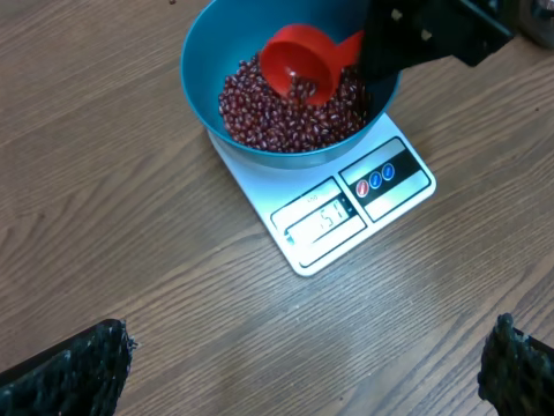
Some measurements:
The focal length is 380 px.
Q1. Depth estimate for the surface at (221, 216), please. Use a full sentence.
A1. The surface at (221, 216) appears at a camera distance of 14.1 in.

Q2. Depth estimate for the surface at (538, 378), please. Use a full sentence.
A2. The surface at (538, 378) appears at a camera distance of 2.7 in.

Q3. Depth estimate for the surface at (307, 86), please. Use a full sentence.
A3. The surface at (307, 86) appears at a camera distance of 12.0 in.

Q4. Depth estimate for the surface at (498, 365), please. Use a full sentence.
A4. The surface at (498, 365) appears at a camera distance of 3.3 in.

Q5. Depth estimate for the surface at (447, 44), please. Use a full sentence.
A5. The surface at (447, 44) appears at a camera distance of 7.2 in.

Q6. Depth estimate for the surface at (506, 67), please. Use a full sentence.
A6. The surface at (506, 67) appears at a camera distance of 14.8 in.

